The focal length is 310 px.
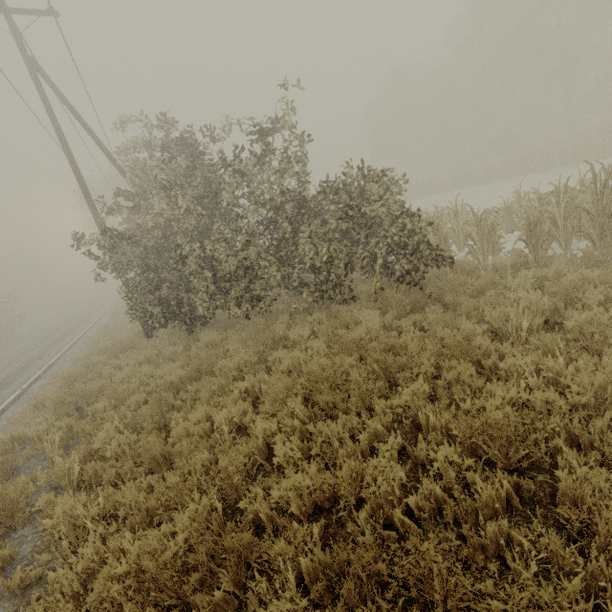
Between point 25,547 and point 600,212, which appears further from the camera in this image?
point 600,212

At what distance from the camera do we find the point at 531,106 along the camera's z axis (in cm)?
2775

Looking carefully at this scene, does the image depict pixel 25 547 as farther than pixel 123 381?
No

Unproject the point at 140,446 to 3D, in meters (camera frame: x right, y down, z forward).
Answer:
(-2.95, 2.49, 5.44)

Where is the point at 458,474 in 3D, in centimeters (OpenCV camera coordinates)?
(149, 165, 299)

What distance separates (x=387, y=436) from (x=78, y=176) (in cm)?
1360

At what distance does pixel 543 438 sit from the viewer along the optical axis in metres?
3.09

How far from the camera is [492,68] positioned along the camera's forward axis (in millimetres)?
25484

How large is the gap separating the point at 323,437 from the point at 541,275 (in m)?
5.69

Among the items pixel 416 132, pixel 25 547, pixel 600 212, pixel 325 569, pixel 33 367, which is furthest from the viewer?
pixel 416 132

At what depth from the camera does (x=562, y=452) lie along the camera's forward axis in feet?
9.47

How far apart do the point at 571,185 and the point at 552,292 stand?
15.6 meters

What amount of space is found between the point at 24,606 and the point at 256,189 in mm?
7532

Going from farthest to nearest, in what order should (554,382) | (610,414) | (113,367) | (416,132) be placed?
(416,132) > (113,367) > (554,382) > (610,414)

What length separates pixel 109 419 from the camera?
599 cm

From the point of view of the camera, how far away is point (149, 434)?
5840 millimetres

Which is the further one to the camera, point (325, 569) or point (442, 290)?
point (442, 290)

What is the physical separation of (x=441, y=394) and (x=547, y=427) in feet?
4.20

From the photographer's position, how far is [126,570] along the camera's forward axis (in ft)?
9.71

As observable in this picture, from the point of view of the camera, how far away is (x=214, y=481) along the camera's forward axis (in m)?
3.71

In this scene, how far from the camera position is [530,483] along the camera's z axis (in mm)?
2643

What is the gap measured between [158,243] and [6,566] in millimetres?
8243
